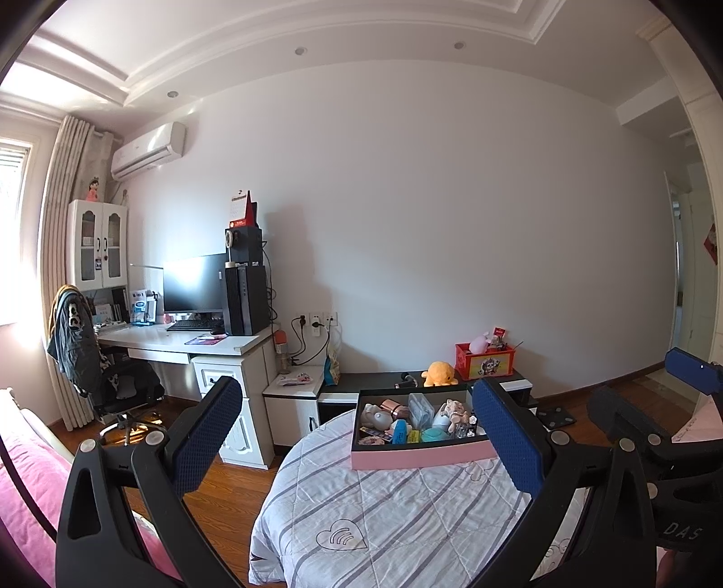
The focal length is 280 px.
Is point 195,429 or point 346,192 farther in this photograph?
point 346,192

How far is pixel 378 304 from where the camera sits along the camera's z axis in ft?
5.378

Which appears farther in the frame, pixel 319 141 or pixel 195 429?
pixel 319 141

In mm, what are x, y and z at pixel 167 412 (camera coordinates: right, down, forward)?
(-1510, 921, 1722)

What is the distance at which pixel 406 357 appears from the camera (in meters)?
1.655

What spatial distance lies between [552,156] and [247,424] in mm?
2601

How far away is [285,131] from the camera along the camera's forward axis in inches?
62.59

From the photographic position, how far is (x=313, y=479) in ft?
1.316

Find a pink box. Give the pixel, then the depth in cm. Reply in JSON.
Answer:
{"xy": [420, 457], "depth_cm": 41.9}

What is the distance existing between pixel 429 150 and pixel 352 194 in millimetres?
580

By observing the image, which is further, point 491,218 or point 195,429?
point 491,218

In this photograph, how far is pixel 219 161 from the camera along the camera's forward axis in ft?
5.373

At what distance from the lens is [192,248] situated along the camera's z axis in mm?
1701

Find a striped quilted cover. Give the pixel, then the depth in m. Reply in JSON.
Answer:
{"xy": [398, 519], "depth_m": 0.301}

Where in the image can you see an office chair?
[104,375]

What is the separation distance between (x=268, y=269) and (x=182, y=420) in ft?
5.522

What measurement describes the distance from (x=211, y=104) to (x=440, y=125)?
1765mm

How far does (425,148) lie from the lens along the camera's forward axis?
1540mm

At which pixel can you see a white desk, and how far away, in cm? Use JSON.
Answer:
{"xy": [190, 343], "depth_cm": 124.6}

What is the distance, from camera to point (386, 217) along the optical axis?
1595 millimetres

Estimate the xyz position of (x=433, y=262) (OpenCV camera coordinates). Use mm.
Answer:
(464, -211, 1595)
